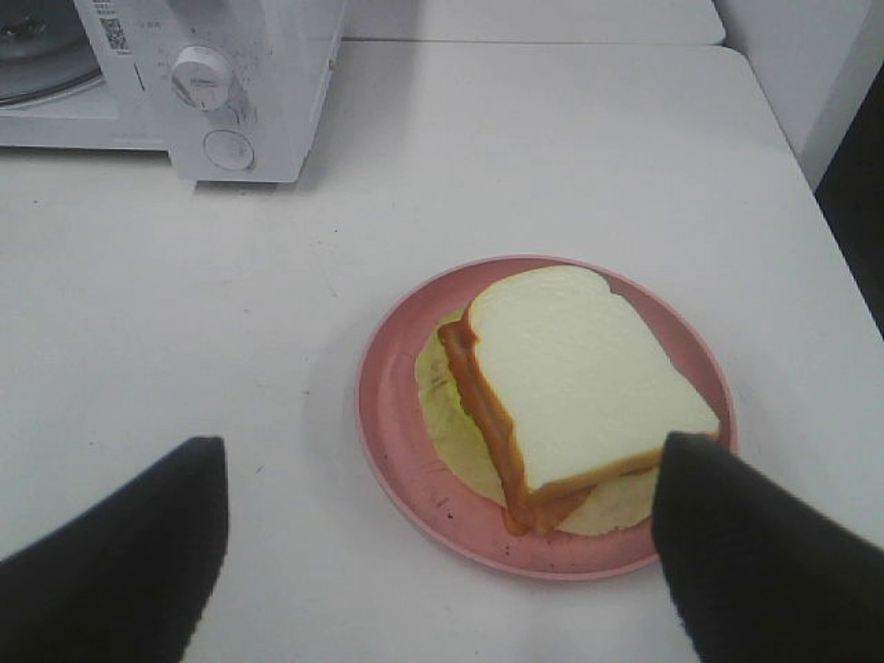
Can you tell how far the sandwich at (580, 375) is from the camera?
37 centimeters
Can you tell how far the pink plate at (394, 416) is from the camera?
40 centimeters
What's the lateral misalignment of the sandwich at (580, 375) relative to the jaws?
right: 8 centimeters
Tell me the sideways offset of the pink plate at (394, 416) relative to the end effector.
left: 2 centimeters
